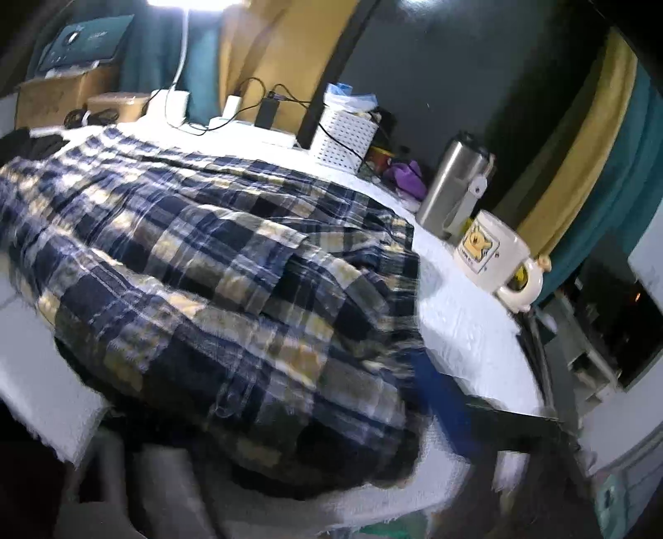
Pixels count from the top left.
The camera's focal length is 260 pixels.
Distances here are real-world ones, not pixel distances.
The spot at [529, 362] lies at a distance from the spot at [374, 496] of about 244 mm.
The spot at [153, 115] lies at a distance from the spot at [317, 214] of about 487 mm.
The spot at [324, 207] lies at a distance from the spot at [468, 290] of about 199 mm.
